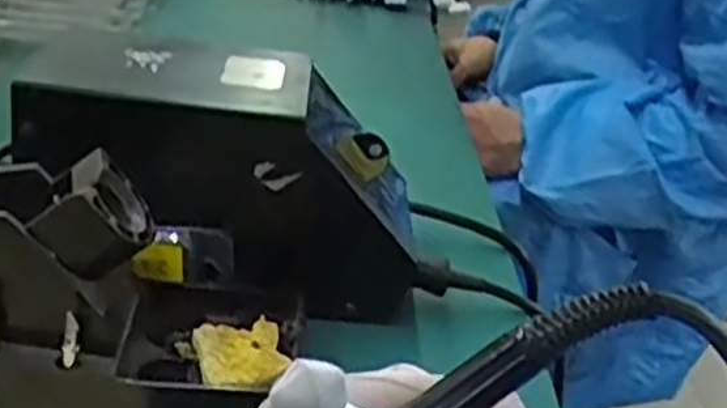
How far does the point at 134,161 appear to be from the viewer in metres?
0.43

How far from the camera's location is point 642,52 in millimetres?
1084

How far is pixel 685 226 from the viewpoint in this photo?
40.39 inches

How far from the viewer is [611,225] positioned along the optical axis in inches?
41.05

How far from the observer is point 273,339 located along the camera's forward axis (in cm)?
40.3

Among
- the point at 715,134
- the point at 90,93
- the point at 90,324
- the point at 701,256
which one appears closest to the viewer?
the point at 90,324

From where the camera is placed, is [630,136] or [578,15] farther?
[578,15]

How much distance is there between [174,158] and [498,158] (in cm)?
67.8

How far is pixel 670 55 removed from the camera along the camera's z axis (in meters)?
1.07

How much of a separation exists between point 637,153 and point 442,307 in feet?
1.88

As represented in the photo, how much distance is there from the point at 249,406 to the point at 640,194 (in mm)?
713

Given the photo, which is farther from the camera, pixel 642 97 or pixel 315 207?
pixel 642 97

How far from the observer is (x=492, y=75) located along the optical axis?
4.115 feet

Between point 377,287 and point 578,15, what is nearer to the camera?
point 377,287

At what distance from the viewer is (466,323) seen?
19.08 inches

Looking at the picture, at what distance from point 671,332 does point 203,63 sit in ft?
2.64

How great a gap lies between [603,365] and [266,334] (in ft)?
2.72

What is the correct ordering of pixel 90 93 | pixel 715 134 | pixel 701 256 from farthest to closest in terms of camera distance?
pixel 701 256 → pixel 715 134 → pixel 90 93

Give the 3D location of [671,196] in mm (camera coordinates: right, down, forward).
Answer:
(322, -7, 992)

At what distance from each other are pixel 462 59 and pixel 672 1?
1.073 feet

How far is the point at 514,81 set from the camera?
3.894 feet

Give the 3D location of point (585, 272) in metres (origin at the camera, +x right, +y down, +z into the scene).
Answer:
(0.252, 0.078, 1.084)

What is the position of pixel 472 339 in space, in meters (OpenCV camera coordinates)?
(0.055, 0.068, 0.483)
